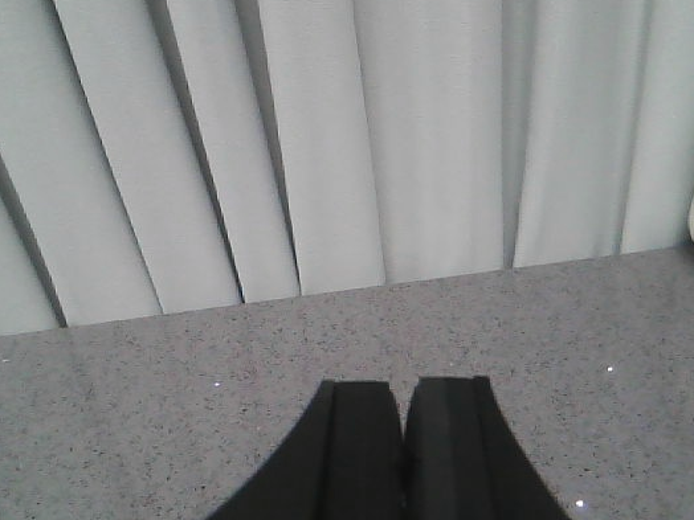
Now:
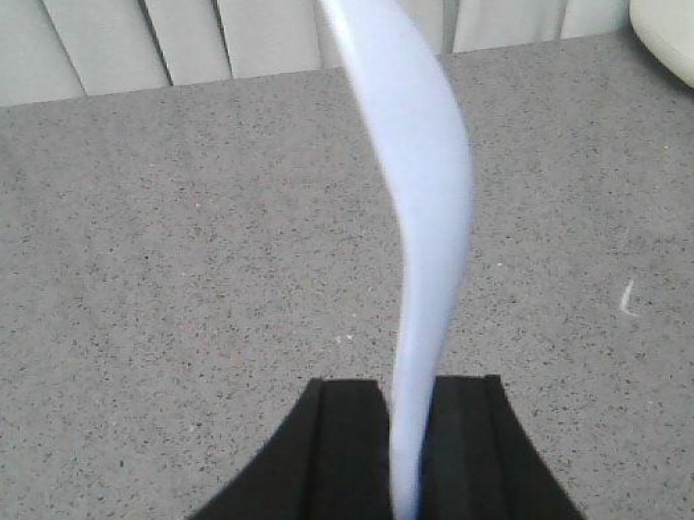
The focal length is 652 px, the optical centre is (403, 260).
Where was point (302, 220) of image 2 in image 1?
hidden
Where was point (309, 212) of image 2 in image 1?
hidden
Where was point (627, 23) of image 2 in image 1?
[687, 238]
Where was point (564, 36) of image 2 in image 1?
[624, 251]
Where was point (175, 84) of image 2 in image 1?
[246, 301]
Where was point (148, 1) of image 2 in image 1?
[229, 230]
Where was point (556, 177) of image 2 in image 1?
[633, 401]
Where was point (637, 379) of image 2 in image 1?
out of view
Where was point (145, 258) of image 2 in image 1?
[201, 489]
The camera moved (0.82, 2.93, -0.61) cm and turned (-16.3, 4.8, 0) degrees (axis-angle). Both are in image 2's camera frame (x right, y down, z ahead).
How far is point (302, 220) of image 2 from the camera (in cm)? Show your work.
In image 1: hidden, so can't triangulate
Depth ≈ 53.6 cm
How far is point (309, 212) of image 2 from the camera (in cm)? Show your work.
In image 1: hidden, so can't triangulate
Depth ≈ 54.2 cm
